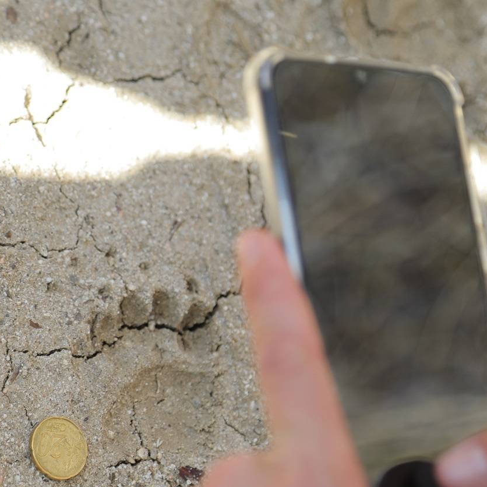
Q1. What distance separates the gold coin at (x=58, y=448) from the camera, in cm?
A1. 35.9 centimeters

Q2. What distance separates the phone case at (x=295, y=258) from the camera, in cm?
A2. 27.0 centimeters

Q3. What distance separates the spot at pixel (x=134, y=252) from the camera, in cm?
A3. 39.2 centimeters

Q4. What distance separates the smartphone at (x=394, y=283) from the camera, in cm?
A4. 28.7 centimeters

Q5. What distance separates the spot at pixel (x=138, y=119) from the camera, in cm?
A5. 41.1 centimeters

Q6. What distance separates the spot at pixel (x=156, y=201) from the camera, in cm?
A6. 40.3 centimeters

